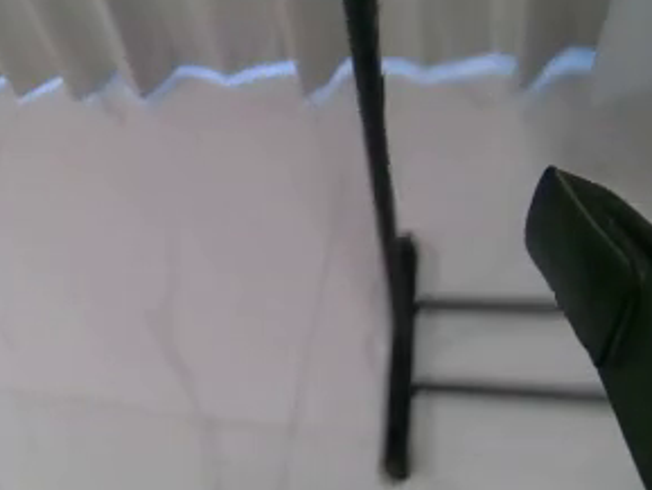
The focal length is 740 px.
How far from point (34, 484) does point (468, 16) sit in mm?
1143

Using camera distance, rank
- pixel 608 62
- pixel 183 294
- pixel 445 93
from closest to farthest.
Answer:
pixel 608 62
pixel 183 294
pixel 445 93

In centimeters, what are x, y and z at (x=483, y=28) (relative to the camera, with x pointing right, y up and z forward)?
(29.8, 42.0, 147.9)

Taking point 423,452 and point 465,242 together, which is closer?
point 423,452

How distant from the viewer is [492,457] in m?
1.062

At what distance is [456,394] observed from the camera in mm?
1124

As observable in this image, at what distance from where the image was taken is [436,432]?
1089mm

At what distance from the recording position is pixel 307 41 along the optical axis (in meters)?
1.489

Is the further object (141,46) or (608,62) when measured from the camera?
(141,46)

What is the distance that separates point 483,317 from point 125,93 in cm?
98.2

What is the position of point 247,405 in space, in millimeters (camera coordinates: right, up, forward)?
(-123, -247, 1138)

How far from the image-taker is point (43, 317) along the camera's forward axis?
1280 mm

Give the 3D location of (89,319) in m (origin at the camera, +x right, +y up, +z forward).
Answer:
(-0.422, -0.135, 1.270)

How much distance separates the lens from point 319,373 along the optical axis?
116.1 cm

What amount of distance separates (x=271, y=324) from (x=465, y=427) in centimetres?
33.6

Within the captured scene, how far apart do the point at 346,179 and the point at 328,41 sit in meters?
0.309

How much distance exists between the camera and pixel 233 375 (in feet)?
3.843

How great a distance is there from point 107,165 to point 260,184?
354 millimetres

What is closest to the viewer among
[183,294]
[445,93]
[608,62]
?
[608,62]

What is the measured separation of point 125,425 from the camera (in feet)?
3.719

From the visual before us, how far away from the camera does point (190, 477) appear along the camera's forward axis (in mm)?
1074

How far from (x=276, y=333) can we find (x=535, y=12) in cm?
74.6

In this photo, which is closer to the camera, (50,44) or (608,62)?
(608,62)
